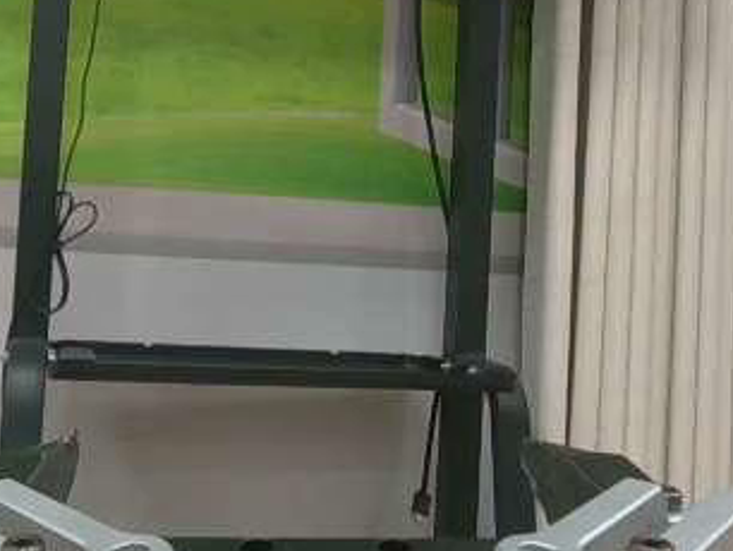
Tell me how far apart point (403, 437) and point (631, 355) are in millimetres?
303

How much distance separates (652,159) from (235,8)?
55.2cm

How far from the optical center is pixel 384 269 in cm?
123.9

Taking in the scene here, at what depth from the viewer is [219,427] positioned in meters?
1.181

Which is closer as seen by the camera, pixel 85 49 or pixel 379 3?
pixel 85 49

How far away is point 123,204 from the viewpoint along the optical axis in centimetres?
113.9

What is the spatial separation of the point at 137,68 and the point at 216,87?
0.102m

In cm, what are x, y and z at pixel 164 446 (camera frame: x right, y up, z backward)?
(-25.5, -21.5, -116.1)

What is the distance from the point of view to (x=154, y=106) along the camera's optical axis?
1147 millimetres

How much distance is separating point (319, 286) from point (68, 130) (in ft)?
1.224

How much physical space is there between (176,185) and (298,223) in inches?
6.46

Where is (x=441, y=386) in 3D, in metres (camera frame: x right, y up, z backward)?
(0.074, -0.113, -0.975)

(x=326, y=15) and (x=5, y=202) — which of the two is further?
(x=326, y=15)

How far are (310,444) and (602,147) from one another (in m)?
0.520

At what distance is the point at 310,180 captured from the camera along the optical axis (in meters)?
1.207

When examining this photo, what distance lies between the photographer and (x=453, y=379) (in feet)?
3.235

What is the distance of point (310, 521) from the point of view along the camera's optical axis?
47.98 inches

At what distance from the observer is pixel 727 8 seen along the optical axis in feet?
3.988

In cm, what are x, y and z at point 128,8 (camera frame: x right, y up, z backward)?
(-29.8, 33.4, -113.4)

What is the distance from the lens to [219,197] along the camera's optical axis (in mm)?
1173
